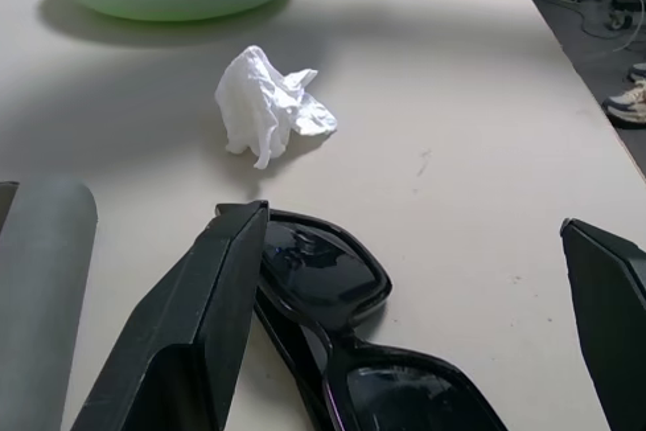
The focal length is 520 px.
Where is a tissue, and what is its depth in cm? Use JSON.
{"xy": [264, 103], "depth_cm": 23.7}
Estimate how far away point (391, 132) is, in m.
0.286
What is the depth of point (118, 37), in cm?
36.9
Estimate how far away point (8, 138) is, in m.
0.268
